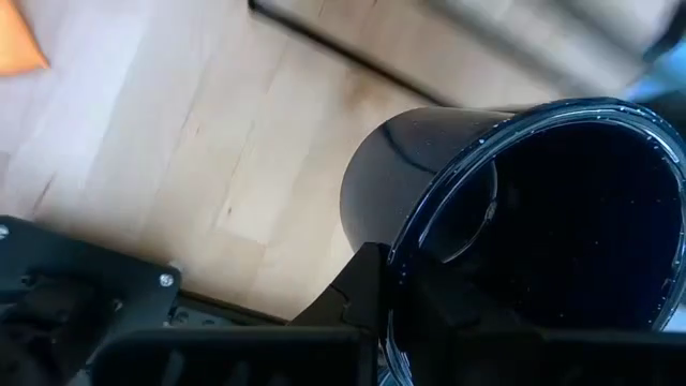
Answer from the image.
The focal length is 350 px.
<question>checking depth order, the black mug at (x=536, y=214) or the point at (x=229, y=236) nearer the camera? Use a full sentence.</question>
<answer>Measured from the camera, the closer of the black mug at (x=536, y=214) and the point at (x=229, y=236) is the black mug at (x=536, y=214).</answer>
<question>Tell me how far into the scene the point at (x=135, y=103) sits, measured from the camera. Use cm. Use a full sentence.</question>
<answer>In camera coordinates, the point at (x=135, y=103) has a depth of 25.9 cm.</answer>
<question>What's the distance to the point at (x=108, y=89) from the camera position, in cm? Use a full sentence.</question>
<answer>The point at (x=108, y=89) lies at roughly 25.3 cm from the camera.</answer>
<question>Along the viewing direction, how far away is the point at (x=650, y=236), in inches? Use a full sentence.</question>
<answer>From the lens, the point at (x=650, y=236) is about 4.8 in away.</answer>
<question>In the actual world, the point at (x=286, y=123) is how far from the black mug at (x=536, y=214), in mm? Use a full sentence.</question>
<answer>The Euclidean distance from the point at (x=286, y=123) to the black mug at (x=536, y=214) measures 202 mm.</answer>
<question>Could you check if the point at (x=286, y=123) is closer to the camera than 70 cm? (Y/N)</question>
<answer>Y.</answer>
